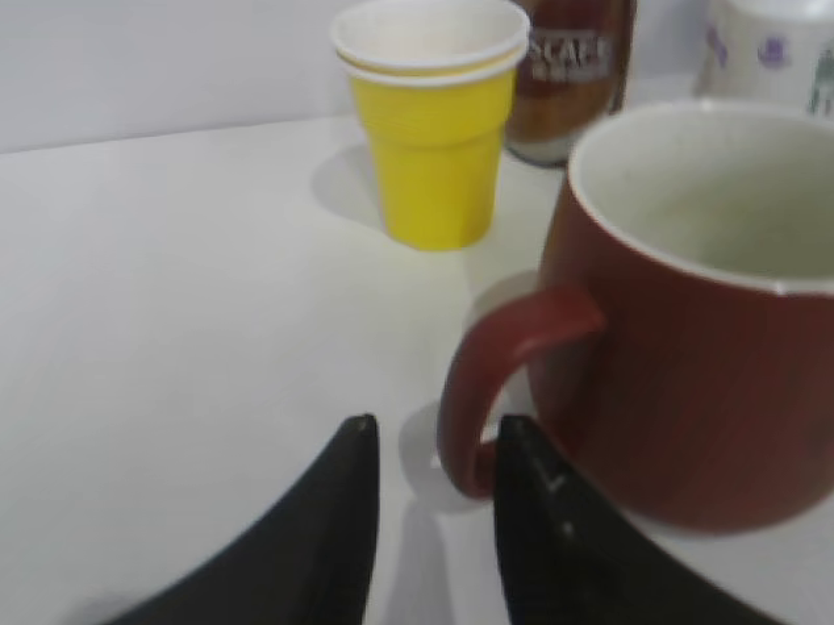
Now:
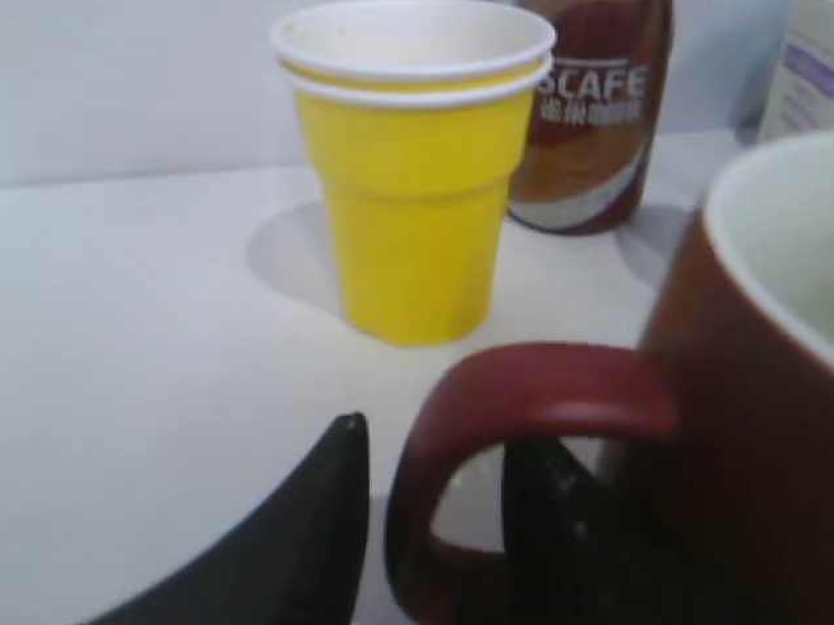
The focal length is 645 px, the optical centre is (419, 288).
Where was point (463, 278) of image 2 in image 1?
[469, 201]
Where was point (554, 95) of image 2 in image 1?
[541, 60]
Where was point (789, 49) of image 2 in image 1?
[710, 31]
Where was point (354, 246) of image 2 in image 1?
[392, 180]
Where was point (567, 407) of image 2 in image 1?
moved
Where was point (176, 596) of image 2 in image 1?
on the gripper
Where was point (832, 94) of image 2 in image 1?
[723, 65]
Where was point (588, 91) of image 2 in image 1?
[567, 56]
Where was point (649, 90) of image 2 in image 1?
[615, 53]
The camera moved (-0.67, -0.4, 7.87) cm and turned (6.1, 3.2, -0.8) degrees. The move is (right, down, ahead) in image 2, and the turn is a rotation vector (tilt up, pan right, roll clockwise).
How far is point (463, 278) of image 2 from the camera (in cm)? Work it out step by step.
In image 1: (469, 201)
Lens distortion: small
Corrected for the turn = (469, 201) rotated by (-6.1, -3.2, 0.8) degrees = (433, 271)
Parallax in x = 433 - 463 = -30 px
Pixels from centre = 433 - 419 = 14 px
Depth = (focal length · move right - pixels from centre · move ahead) / parallax = (645 · (-0.67) - 14 · 7.87) / (-30) = (-432.15 - 110.18) / (-30) = -542.33 / (-30) = 18.1 cm
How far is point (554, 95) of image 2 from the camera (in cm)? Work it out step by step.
In image 1: (541, 60)
Lens distortion: small
Corrected for the turn = (541, 60) rotated by (-6.1, -3.2, 0.8) degrees = (503, 138)
Parallax in x = 503 - 554 = -51 px
Pixels from centre = 503 - 419 = 84 px
Depth = (focal length · move right - pixels from centre · move ahead) / parallax = (645 · (-0.67) - 84 · 7.87) / (-51) = (-432.15 - 661.08) / (-51) = -1093.23 / (-51) = 21.4 cm
